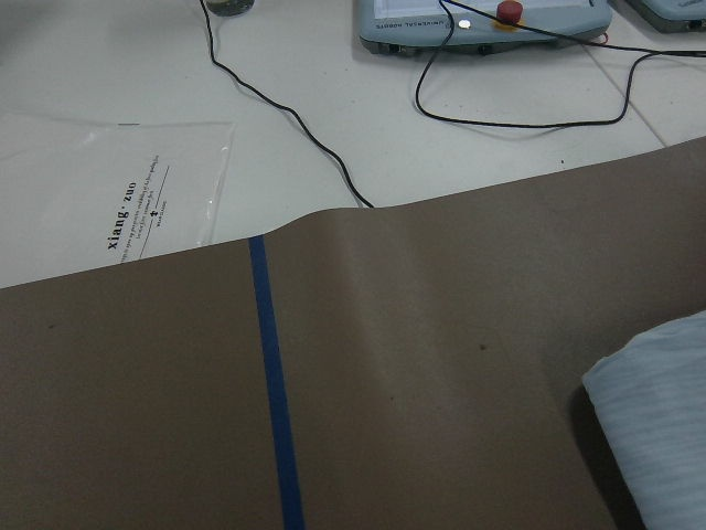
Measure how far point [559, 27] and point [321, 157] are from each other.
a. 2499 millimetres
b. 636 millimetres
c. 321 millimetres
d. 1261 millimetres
c
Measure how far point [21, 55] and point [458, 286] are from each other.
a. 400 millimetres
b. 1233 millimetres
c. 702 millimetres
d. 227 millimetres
c
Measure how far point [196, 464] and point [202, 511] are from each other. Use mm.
24 millimetres.
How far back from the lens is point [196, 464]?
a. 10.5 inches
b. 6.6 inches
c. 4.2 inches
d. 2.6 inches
a
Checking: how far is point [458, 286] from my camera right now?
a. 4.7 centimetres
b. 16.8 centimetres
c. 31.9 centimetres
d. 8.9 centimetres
c
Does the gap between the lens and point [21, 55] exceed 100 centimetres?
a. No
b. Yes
a
